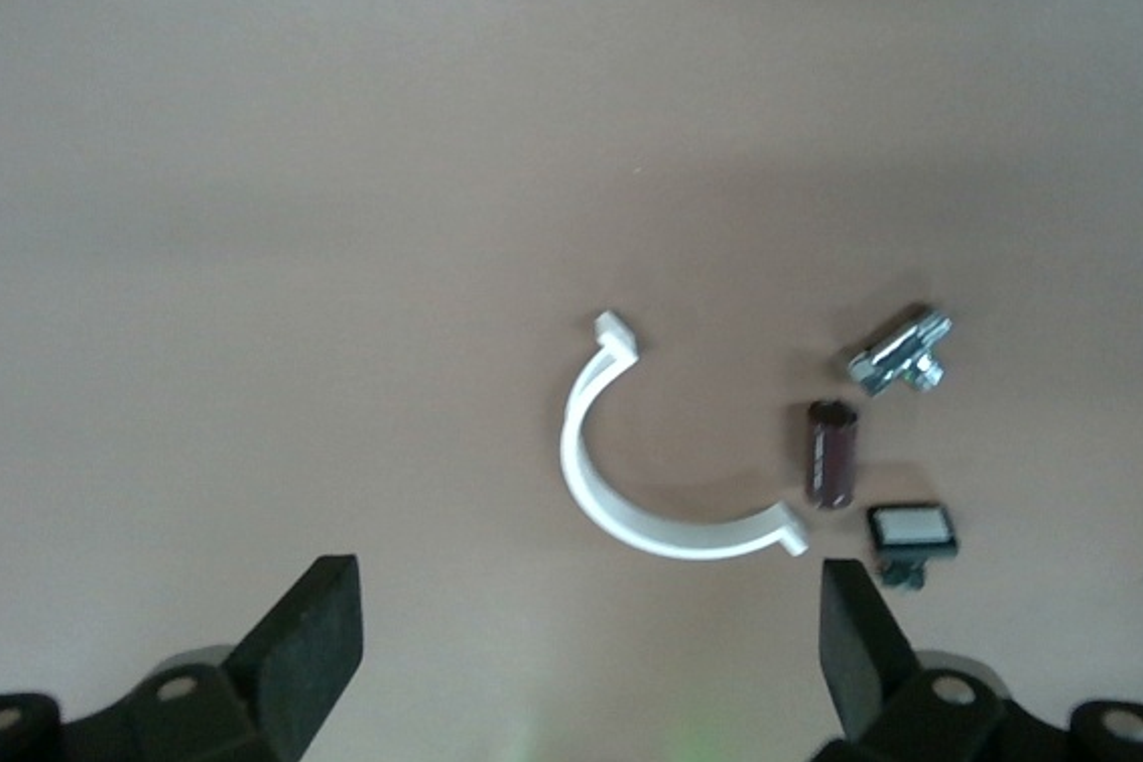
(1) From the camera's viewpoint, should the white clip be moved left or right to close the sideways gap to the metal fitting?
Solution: right
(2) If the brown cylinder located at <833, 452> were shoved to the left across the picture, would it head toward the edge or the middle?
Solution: the middle
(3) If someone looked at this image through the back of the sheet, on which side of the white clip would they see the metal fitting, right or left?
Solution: left
